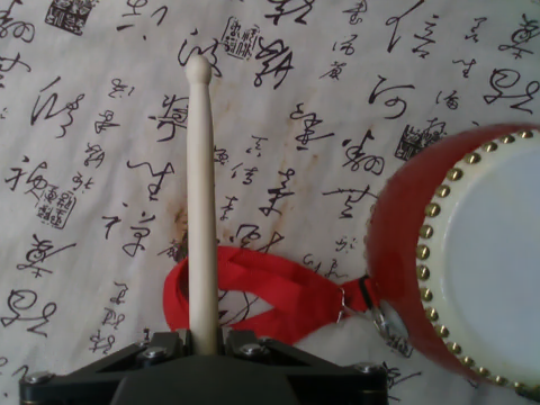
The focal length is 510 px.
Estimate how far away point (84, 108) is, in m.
0.415
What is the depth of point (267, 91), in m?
0.419
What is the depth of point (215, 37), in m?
0.419
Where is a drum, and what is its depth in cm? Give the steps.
Location: (468, 234)
Edges: (467, 132), (467, 376)
Size in the image = 376 − 132 = 244 px
Actual size ≈ 16.1 cm
Depth = focal length × actual size / size in the image = 510 × 16.1 / 244 = 33.7 cm
